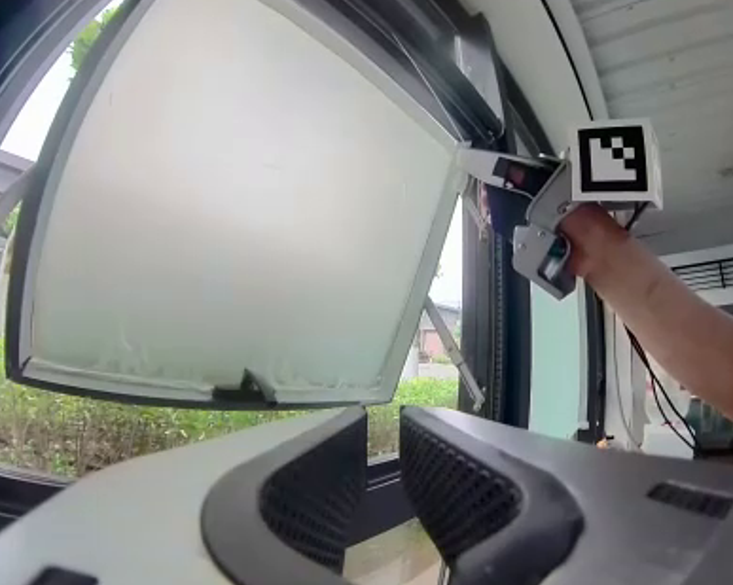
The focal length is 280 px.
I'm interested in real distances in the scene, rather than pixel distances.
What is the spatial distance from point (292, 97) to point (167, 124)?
22.8cm

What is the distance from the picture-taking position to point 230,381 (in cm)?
51.9

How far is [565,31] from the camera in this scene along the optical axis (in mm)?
837

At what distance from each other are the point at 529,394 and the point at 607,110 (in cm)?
181.5

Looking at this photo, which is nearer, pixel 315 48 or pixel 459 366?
pixel 315 48

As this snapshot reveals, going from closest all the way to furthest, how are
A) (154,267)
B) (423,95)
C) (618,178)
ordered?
(618,178)
(154,267)
(423,95)

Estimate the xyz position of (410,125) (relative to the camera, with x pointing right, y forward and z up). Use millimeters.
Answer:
(106, 637, 415)

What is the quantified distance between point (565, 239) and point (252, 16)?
607 mm

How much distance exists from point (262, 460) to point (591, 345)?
2335mm

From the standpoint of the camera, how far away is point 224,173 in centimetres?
43.2

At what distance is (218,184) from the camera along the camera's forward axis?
1.416ft

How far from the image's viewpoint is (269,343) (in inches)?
21.94

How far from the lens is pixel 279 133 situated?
18.40 inches

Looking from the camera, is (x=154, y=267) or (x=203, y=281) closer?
(x=154, y=267)

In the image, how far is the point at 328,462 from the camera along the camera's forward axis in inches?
3.42

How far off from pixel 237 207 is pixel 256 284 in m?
0.145

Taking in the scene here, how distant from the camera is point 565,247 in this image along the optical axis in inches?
8.76

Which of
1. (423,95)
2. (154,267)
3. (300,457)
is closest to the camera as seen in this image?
(300,457)

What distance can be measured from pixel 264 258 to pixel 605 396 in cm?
312.0

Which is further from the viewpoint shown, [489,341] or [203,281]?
[489,341]

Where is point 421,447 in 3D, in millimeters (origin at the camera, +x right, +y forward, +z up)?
(18, 90, -53)

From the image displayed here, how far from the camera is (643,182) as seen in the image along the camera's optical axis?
0.147 meters

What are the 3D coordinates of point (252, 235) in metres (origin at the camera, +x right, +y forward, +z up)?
(-0.205, 0.490, 0.100)
